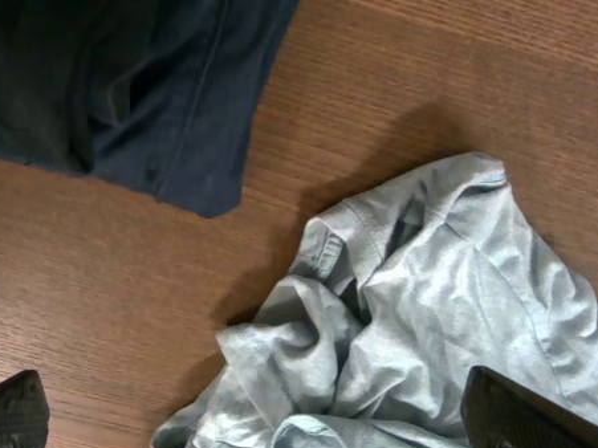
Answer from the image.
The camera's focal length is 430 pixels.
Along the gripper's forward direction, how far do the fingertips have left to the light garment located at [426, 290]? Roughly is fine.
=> 13 cm
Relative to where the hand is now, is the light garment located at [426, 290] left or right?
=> Right
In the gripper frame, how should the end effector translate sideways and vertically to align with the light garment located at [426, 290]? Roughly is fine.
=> 9 cm to the right / 6 cm down
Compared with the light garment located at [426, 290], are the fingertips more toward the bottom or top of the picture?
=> Bottom
